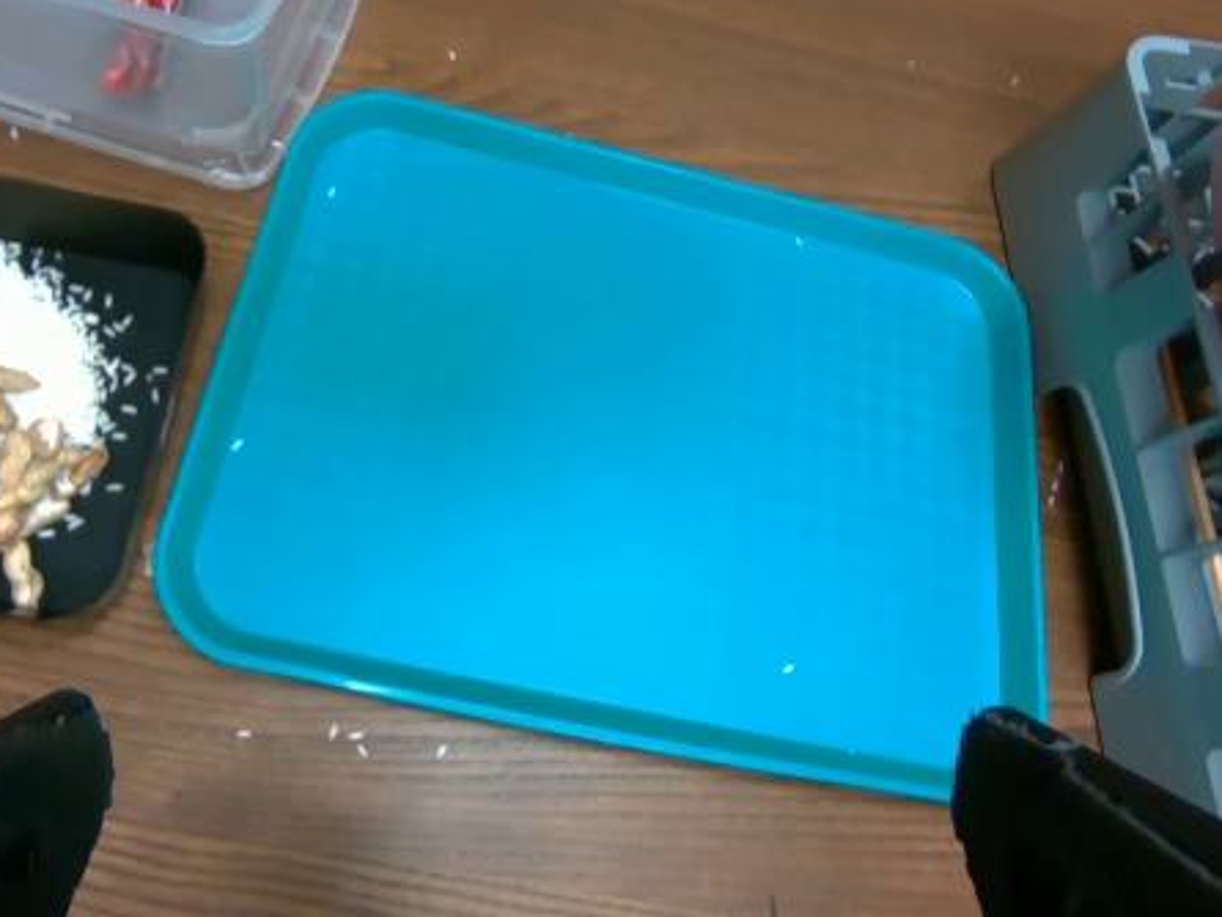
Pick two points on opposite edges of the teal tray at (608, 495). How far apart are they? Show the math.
Physical size ≈ 41.0 cm
Edge pixels: (217, 359), (1039, 533)
Size in pixels = √((1039 − 217)² + (533 − 359)²) = 840 px
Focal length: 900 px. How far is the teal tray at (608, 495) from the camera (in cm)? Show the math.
Distance = focal length × physical size ÷ size in pixels = 900 × 41.0 ÷ 840 = 43.9 cm
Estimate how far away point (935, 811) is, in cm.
40.3
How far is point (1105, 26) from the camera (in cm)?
61.7
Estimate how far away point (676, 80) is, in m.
0.531
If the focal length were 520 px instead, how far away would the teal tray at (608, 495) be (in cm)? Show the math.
Distance = focal length × physical size ÷ size in pixels = 520 × 41.0 ÷ 840 = 25.4 cm
